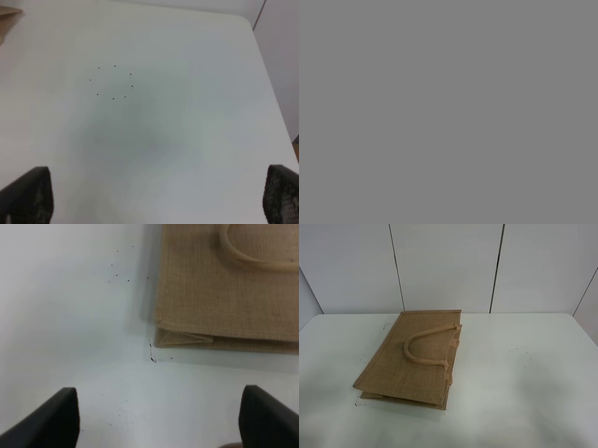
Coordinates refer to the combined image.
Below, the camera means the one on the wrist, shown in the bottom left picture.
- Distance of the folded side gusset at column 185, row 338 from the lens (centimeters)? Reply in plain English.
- The folded side gusset at column 185, row 338 sits about 34.8 centimeters away.
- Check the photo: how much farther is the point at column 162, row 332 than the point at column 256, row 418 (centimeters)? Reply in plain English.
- My estimate is 24.8 centimeters.
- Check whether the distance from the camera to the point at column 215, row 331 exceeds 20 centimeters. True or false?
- true
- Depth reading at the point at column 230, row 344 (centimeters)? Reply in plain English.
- 35.1 centimeters or so.
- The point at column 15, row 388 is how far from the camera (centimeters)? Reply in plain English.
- Looks like 33.3 centimeters.
